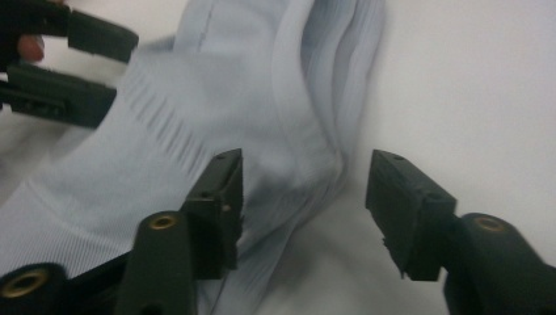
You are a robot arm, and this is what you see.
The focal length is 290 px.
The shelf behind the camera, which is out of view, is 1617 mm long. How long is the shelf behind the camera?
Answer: 1617 mm
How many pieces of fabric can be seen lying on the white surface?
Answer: One
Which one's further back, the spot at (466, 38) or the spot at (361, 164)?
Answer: The spot at (466, 38).
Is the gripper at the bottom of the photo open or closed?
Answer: Open
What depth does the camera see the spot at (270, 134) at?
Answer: 156 millimetres.
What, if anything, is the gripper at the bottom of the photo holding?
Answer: It isn't gripping anything, though its left finger is over or against the pale fabric.
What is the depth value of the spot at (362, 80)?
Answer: 191 millimetres.
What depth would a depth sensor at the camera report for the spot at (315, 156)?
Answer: 145 millimetres.
